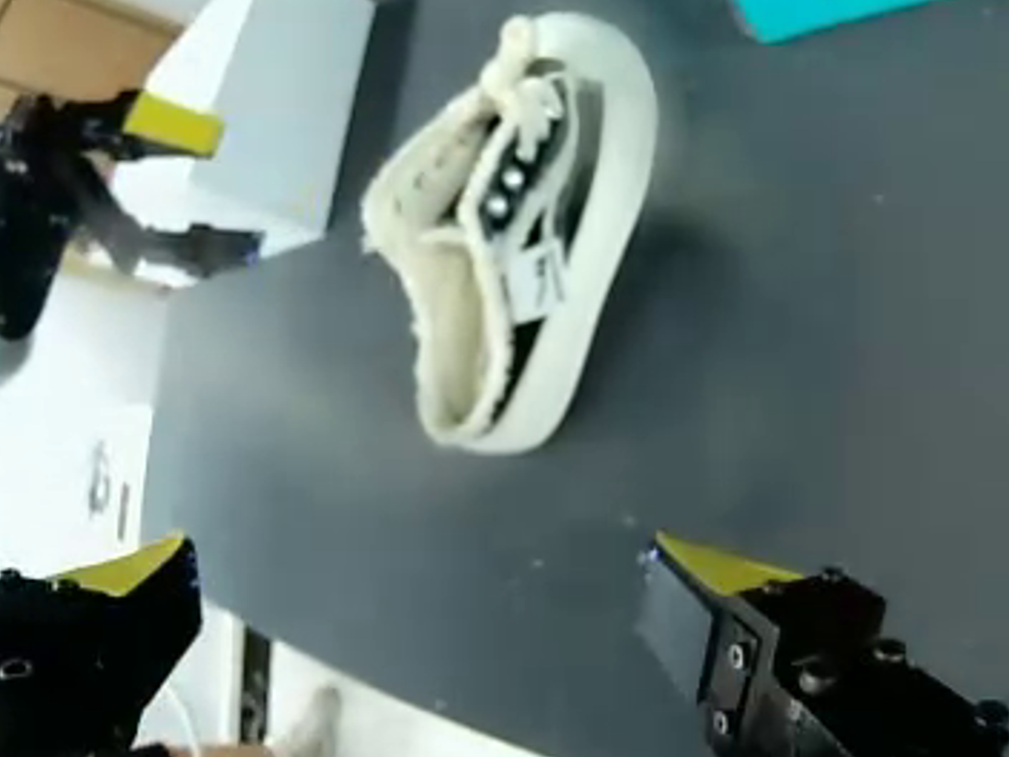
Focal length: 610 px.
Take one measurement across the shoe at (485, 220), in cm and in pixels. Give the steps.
Actual span: about 13.1 cm
Edges: (374, 180), (614, 266)
Span in pixels = sqrt((614 - 374)^2 + (266 - 180)^2) = 255 px
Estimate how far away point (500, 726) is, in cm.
29.0
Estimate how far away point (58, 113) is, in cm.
23.4
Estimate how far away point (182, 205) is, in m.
0.504
